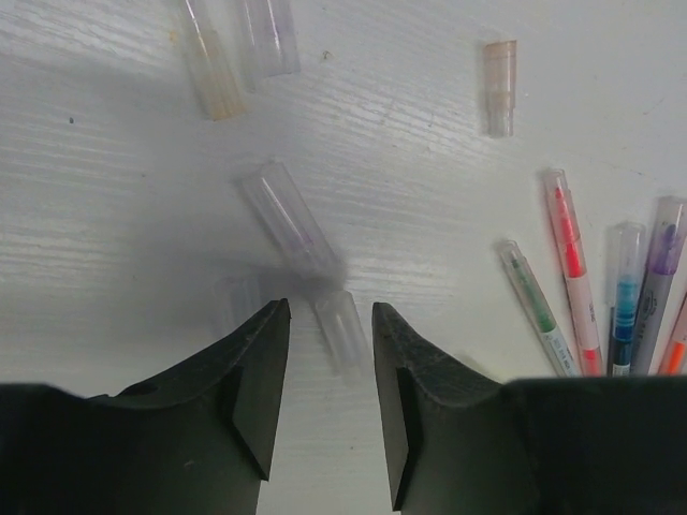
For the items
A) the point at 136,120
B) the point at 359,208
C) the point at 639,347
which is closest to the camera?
the point at 136,120

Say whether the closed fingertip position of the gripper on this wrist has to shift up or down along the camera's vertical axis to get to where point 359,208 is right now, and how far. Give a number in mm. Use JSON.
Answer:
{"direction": "up", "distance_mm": 36}

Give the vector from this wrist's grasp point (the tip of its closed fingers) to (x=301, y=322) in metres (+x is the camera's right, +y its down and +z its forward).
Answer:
(-0.012, 0.006, 0.012)

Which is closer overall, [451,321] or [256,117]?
[256,117]

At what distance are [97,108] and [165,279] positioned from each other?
55 mm

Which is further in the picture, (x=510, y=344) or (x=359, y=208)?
(x=510, y=344)

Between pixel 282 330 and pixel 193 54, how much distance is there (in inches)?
3.45

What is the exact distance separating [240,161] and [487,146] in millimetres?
93

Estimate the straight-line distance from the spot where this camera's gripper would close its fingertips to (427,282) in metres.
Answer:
0.048

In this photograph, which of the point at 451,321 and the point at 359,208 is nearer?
the point at 359,208

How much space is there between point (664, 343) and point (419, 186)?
0.203m

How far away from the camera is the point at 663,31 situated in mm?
171

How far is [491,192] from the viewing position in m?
0.170

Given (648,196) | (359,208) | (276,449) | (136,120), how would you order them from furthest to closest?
1. (648,196)
2. (276,449)
3. (359,208)
4. (136,120)

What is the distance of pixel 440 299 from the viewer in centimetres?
18.0

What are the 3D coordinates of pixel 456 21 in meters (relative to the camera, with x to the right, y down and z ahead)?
(0.037, -0.082, 0.142)

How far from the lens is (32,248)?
0.405 feet

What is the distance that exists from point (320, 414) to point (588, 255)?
0.482 feet

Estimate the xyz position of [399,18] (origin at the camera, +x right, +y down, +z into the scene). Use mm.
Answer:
(17, -79, 135)

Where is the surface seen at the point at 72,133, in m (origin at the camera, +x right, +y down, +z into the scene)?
(-0.077, -0.037, 0.117)

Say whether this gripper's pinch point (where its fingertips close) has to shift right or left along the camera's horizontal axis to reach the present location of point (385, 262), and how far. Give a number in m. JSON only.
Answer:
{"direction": "right", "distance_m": 0.021}

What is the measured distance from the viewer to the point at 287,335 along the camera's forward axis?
14.7 cm

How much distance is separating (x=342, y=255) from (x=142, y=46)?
9.0 cm

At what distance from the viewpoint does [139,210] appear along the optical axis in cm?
12.9

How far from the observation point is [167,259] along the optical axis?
137 mm

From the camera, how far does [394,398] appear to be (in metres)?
0.087

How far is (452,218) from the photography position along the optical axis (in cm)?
16.8
